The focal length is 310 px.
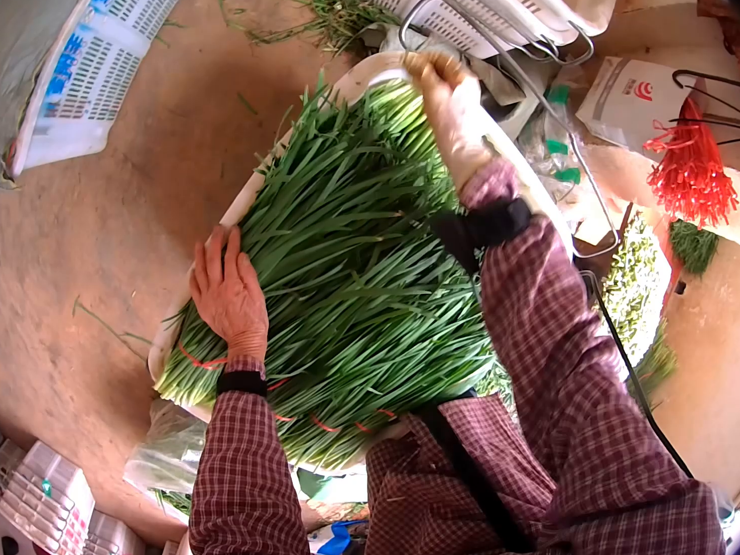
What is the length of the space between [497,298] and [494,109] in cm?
54.8

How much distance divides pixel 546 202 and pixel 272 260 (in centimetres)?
41.4

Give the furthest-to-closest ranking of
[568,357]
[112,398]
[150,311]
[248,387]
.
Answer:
1. [112,398]
2. [150,311]
3. [248,387]
4. [568,357]

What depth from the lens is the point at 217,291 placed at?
333 mm

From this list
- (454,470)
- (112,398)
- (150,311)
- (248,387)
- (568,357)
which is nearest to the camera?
(568,357)

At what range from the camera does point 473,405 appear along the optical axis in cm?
51.2

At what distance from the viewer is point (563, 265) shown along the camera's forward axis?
250mm

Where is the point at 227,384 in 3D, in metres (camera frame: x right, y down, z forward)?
(-0.169, 0.128, 0.326)

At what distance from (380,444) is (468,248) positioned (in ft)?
1.398

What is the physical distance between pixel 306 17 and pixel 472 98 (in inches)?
23.37

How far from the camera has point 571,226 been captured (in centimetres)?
89.8

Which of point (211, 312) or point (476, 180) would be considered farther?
point (211, 312)

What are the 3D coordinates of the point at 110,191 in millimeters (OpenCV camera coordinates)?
(-709, -243, 602)

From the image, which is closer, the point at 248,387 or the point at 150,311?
the point at 248,387

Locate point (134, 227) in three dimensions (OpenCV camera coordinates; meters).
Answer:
(-0.631, -0.138, 0.649)

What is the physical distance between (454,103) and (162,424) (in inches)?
39.02

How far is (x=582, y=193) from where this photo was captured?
2.304 ft

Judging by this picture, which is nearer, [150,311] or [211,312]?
[211,312]

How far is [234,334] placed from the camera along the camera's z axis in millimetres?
356

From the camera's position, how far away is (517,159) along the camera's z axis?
0.397m

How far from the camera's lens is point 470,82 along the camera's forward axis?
0.801 ft

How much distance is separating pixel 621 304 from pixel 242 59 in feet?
3.278

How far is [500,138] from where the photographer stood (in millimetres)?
381
